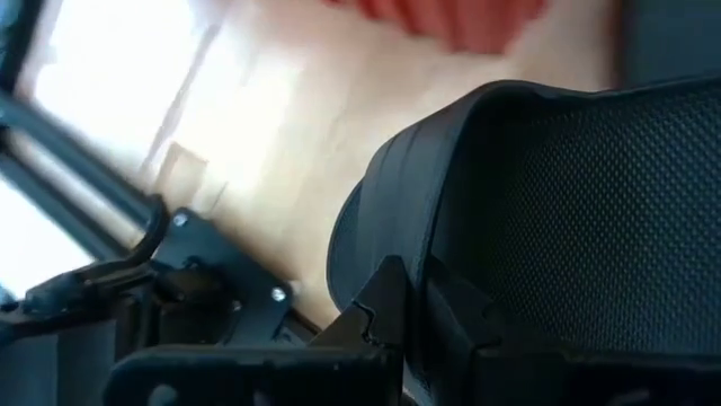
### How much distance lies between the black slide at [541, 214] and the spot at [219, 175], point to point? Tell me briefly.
About 25.3 centimetres, straight-line.

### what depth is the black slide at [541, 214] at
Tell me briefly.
About 13.9 centimetres from the camera.

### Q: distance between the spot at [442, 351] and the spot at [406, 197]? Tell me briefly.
Around 4.9 centimetres.

